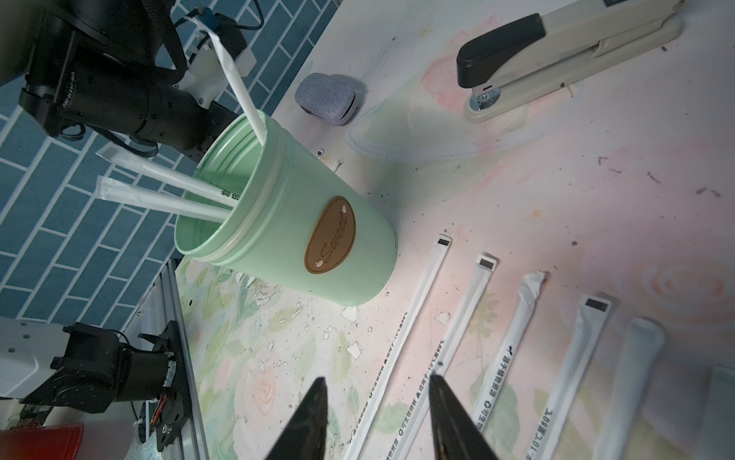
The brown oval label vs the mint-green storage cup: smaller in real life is the brown oval label.
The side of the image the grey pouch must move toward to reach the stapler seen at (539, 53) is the right.
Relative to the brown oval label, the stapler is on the right in the image.
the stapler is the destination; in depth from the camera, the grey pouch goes closer
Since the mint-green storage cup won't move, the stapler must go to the left in the image to meet it.
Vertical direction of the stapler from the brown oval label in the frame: up
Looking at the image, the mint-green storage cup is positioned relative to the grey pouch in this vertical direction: down.
